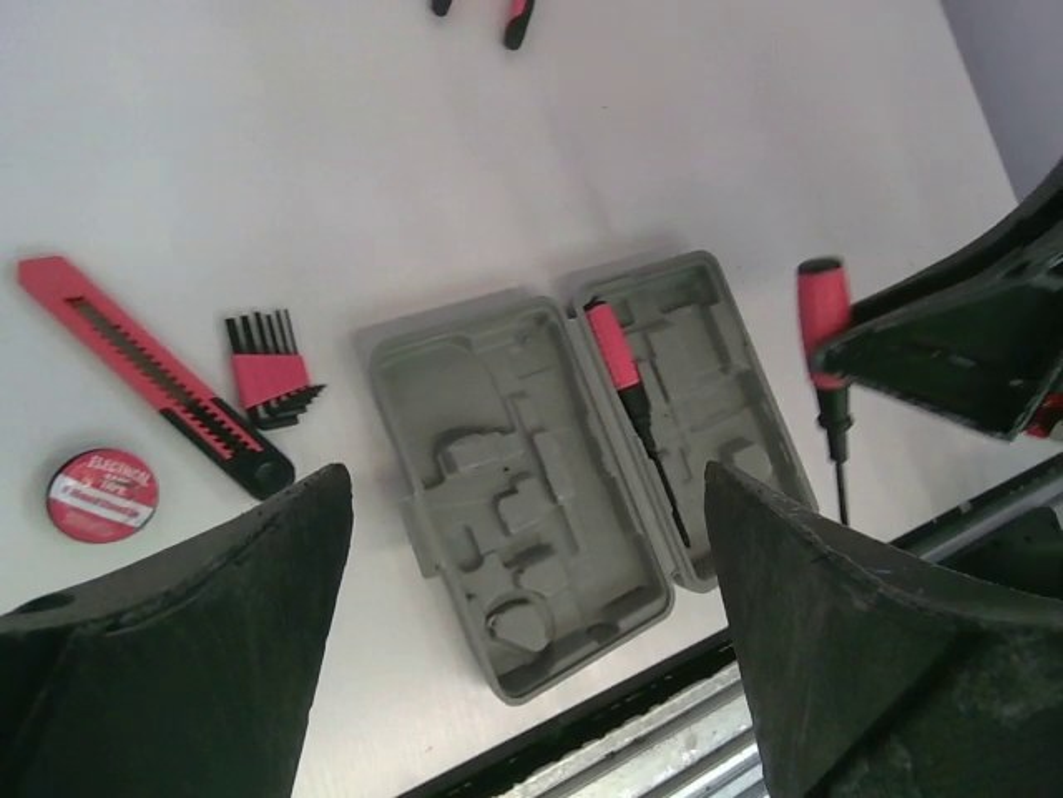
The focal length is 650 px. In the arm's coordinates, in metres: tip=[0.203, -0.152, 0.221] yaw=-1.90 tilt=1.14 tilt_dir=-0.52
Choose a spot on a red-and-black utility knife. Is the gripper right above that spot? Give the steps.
Red-and-black utility knife: at (151, 374)
Spot straight below the gripper: (373, 521)
Error right in the image ~ -0.109 m
Error up in the image ~ 0.066 m
Image right, in the arm's axes = (cos(yaw), sin(yaw)) = (cos(-1.90), sin(-1.90)) = (-0.323, -0.946)
Image up, in the arm's axes = (-sin(yaw), cos(yaw)) = (0.946, -0.323)
Move = error right * image right + error up * image up = -0.109 * (-0.323, -0.946) + 0.066 * (0.946, -0.323) = (0.098, 0.082) m
Goal = tip + move = (0.203, -0.152) + (0.098, 0.082) = (0.301, -0.070) m
Length of the move = sqrt(0.098**2 + 0.082**2) = 0.128 m
Lined up (within 0.02 m)? 0.128 >= 0.02, so no
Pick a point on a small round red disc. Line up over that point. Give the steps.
Small round red disc: at (105, 486)
Spot straight below the gripper: (373, 521)
Error right in the image ~ -0.122 m
Error up in the image ~ 0.012 m
Image right, in the arm's axes = (cos(yaw), sin(yaw)) = (cos(-1.90), sin(-1.90)) = (-0.323, -0.946)
Image up, in the arm's axes = (-sin(yaw), cos(yaw)) = (0.946, -0.323)
Move = error right * image right + error up * image up = -0.122 * (-0.323, -0.946) + 0.012 * (0.946, -0.323) = (0.051, 0.112) m
Goal = tip + move = (0.203, -0.152) + (0.051, 0.112) = (0.254, -0.040) m
Length of the move = sqrt(0.051**2 + 0.112**2) = 0.123 m
Lined up to begin with (within 0.02 m)? 0.123 >= 0.02, so no
